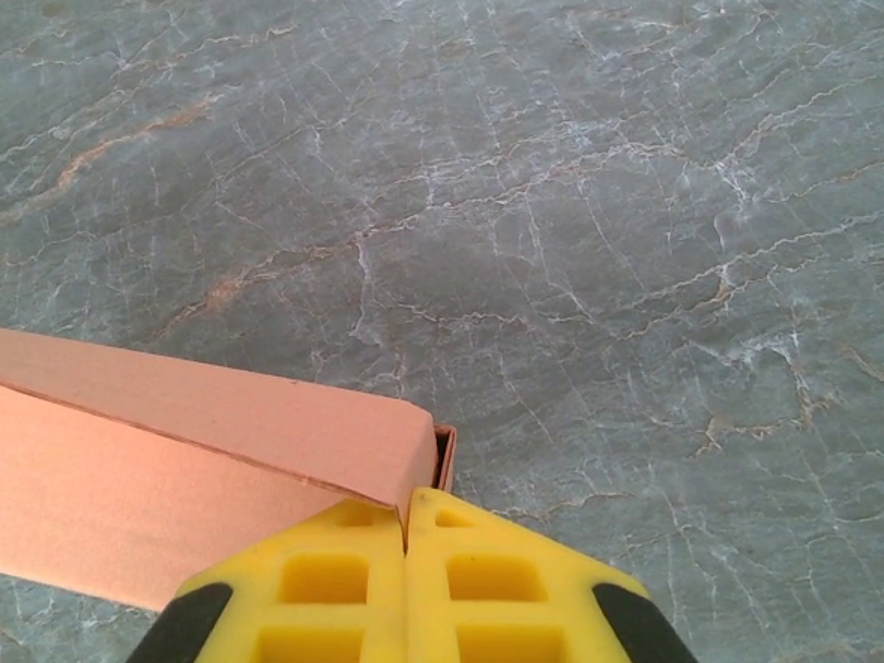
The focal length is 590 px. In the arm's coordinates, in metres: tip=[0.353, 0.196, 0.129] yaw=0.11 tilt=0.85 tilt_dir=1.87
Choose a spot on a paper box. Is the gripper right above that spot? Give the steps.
Paper box: pixel (149, 468)
Going straight down, the gripper lands at: (481, 525)
Offset right in the picture ≈ -0.049 m
Offset up in the picture ≈ 0.008 m
Picture right, in the arm's axes = (cos(yaw), sin(yaw)) = (cos(0.11), sin(0.11)) = (0.994, 0.110)
Picture up, in the arm's axes = (-sin(yaw), cos(yaw)) = (-0.110, 0.994)
Move = offset right × picture right + offset up × picture up = -0.049 × (0.994, 0.110) + 0.008 × (-0.110, 0.994) = (-0.050, 0.003) m
Target = tip + move = (0.353, 0.196) + (-0.050, 0.003) = (0.303, 0.199) m
Distance to move = √((-0.050)² + 0.003²) = 0.050 m
Lined up (within 0.02 m)? 0.050 ≥ 0.02, so no
